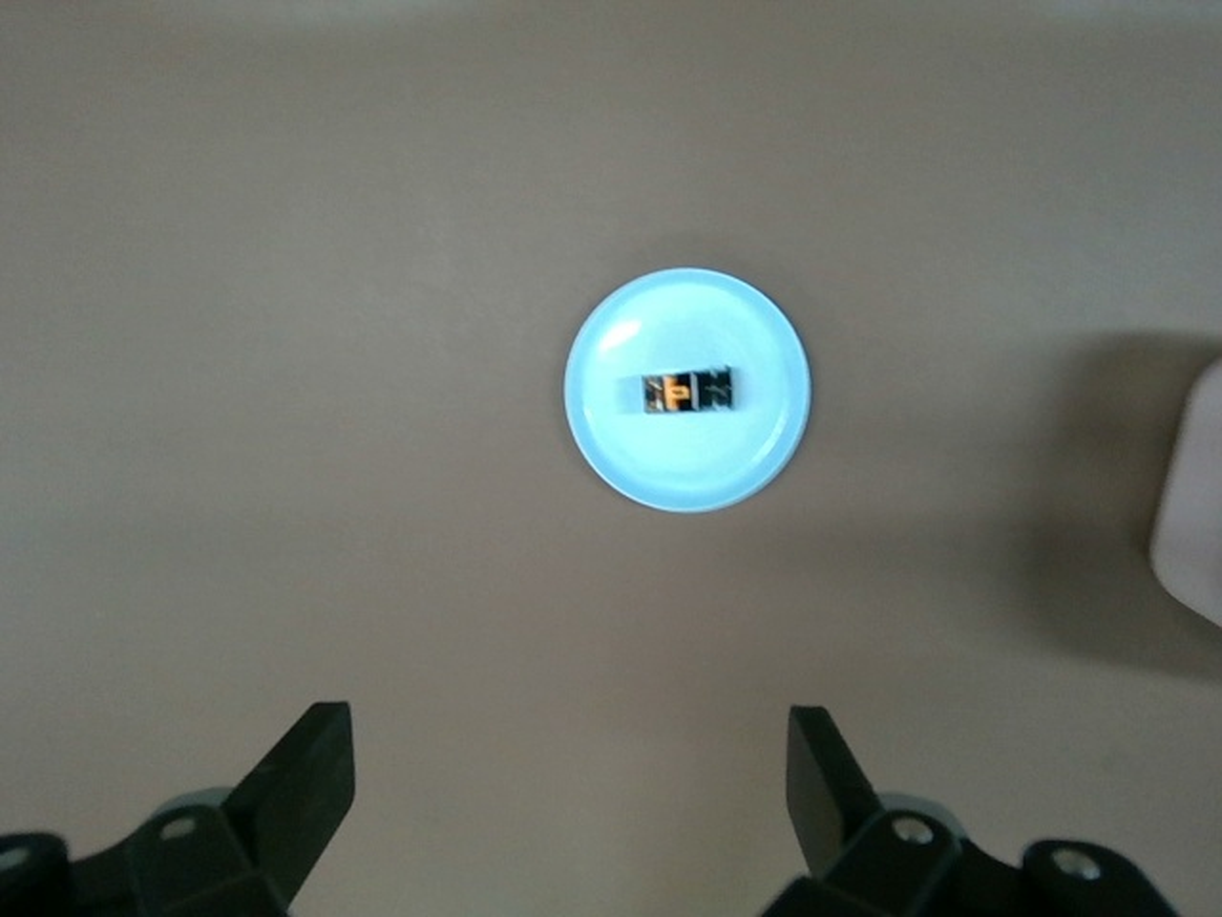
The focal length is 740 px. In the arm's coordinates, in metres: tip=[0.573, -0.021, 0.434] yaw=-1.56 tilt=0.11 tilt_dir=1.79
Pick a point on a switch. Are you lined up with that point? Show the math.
Switch: pixel (684, 390)
Spot straight below the gripper: (663, 484)
Error right in the image ≈ 0.018 m
Error up in the image ≈ 0.074 m
Image right, in the arm's axes = (cos(yaw), sin(yaw)) = (cos(-1.56), sin(-1.56)) = (0.011, -1.000)
Image up, in the arm's axes = (-sin(yaw), cos(yaw)) = (1.000, 0.011)
Move = error right · image right + error up · image up = 0.018 · (0.011, -1.000) + 0.074 · (1.000, 0.011) = (0.074, -0.017) m
Goal = tip + move = (0.573, -0.021) + (0.074, -0.017) = (0.647, -0.038) m
Distance to move = √(0.074² + (-0.017)²) = 0.076 m
Lined up (within 0.02 m)? 0.076 ≥ 0.02, so no
